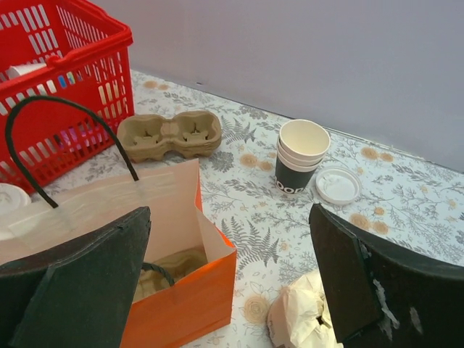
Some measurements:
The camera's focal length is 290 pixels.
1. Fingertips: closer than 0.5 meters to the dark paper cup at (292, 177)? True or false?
True
